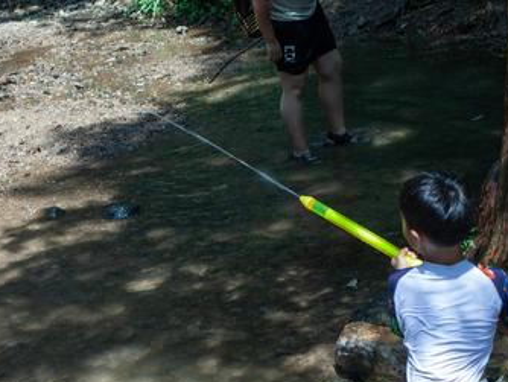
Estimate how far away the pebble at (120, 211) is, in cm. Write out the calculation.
Endpoints: (105, 211), (139, 211)
Physical size ≈ 23.3 cm
Apparent size = 139 - 105 = 34 px
Focal length ≈ 1120 px
Depth = focal length × physical size / apparent size = 1120 × 23.3 / 34 = 767.5 cm
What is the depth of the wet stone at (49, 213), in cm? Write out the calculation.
Endpoints: (36, 213), (66, 213)
Physical size ≈ 21.0 cm
Apparent size = 66 - 36 = 30 px
Depth = focal length × physical size / apparent size = 1120 × 21.0 / 30 = 784.0 cm
